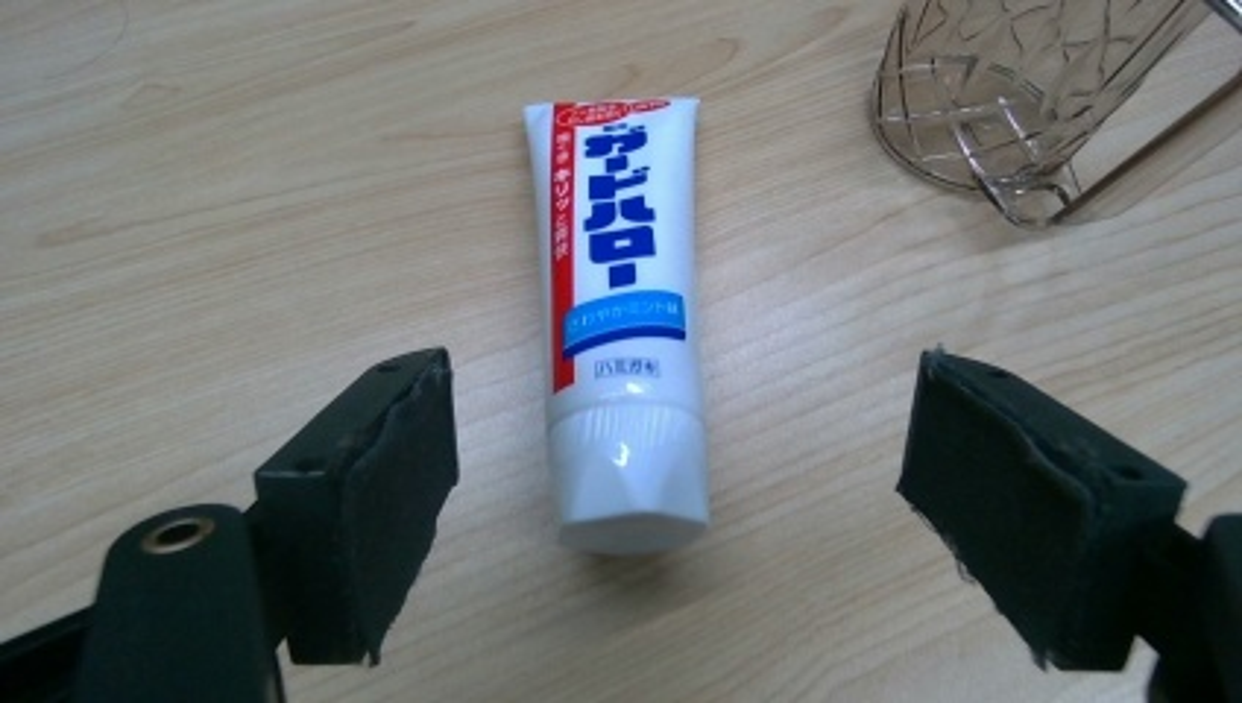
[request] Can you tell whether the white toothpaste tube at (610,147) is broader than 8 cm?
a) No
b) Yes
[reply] a
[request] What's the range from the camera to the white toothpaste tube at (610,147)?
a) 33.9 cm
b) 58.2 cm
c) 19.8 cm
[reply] c
